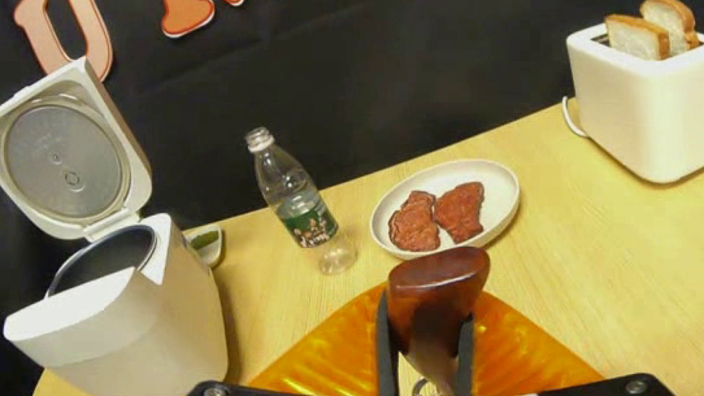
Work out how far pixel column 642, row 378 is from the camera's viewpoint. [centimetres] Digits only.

6.7

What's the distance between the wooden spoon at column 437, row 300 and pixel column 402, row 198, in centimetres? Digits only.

48.2

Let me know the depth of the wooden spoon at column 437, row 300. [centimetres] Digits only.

10.6

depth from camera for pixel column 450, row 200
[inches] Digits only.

20.8

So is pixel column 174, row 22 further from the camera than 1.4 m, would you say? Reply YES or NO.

NO

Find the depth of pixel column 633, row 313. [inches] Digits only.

10.8

